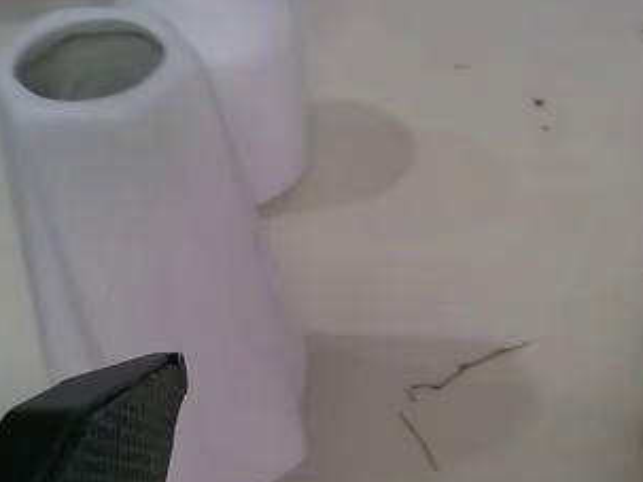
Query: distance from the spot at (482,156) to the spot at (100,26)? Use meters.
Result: It's about 0.217 m.
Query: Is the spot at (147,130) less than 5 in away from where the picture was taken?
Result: Nope.
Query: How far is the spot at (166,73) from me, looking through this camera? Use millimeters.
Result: Maybe 185 mm.
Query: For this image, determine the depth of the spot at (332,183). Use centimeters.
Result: The camera is 36.9 cm from the spot at (332,183).
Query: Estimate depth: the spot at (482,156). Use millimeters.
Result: Approximately 380 mm.
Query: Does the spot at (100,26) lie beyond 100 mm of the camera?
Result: Yep.
